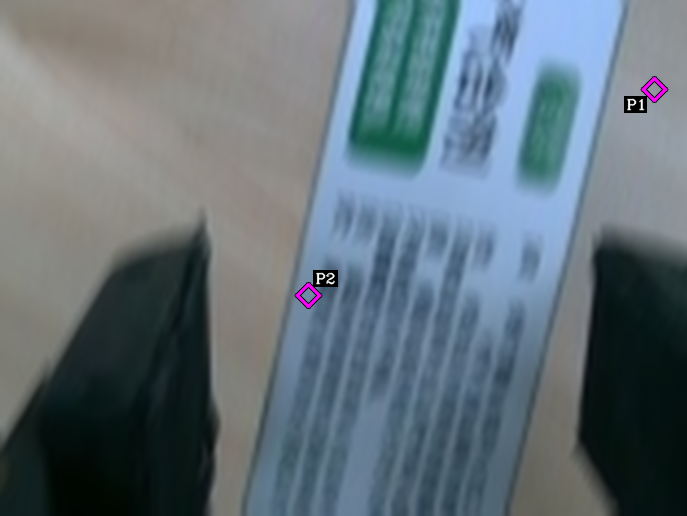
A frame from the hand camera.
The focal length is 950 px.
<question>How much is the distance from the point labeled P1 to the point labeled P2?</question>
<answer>13.1 centimeters</answer>
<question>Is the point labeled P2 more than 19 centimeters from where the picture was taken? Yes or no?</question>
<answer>no</answer>
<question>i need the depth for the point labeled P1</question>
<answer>19.1 centimeters</answer>
